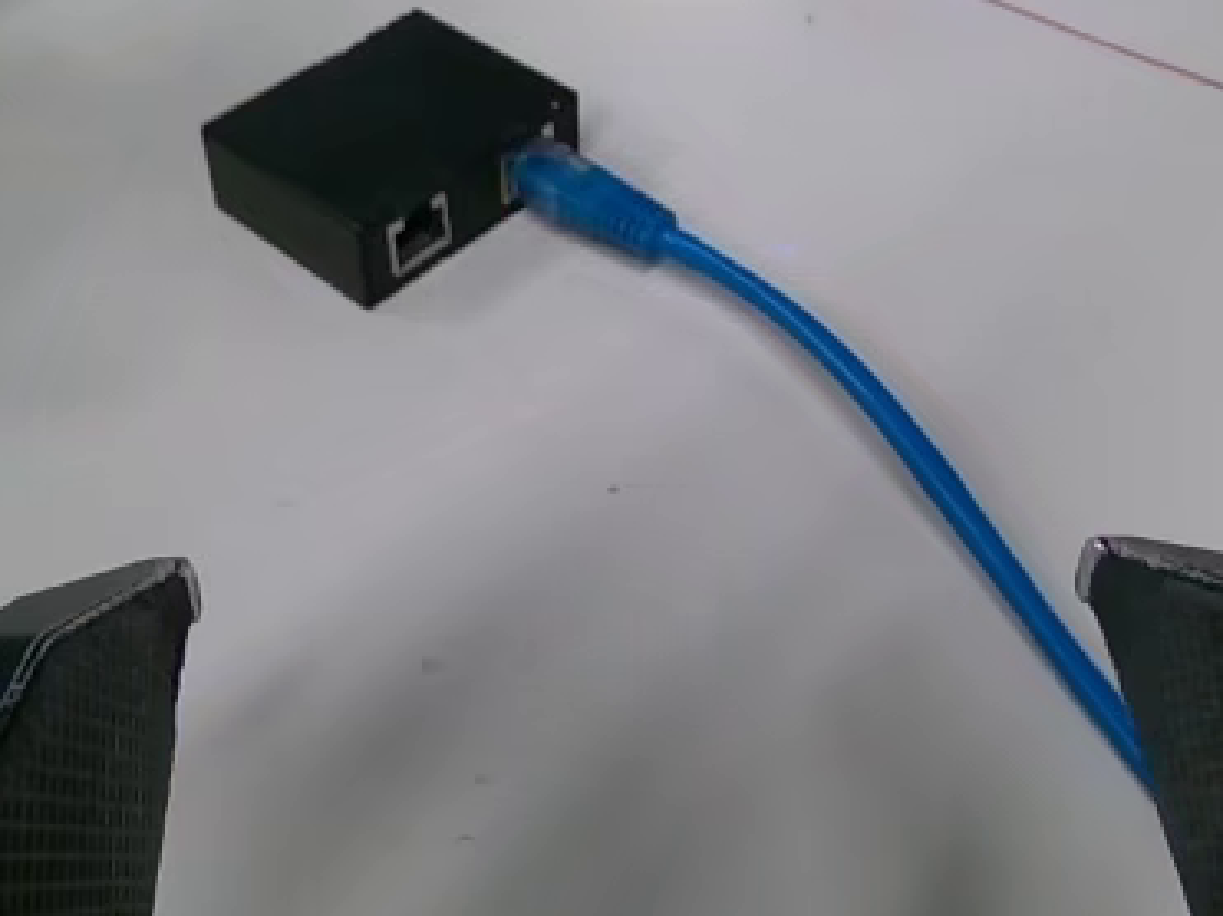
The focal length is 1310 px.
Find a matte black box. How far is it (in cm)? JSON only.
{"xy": [364, 166], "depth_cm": 22.6}
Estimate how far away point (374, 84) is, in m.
0.240
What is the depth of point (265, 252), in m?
0.236
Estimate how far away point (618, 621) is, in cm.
18.2
